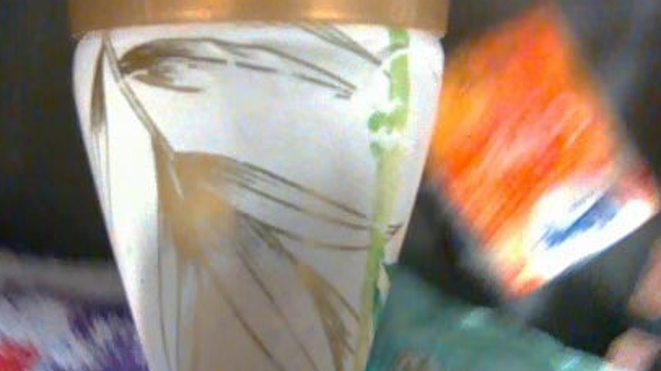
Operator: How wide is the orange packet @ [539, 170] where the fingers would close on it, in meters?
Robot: about 0.052 meters
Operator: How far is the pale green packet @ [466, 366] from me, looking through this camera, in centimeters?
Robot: about 16.2 centimeters
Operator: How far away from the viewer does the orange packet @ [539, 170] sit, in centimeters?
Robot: about 15.4 centimeters
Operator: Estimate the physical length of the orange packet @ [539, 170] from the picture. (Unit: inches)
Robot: about 2.9 inches
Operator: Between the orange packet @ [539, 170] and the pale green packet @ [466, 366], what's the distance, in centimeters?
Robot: about 6.4 centimeters
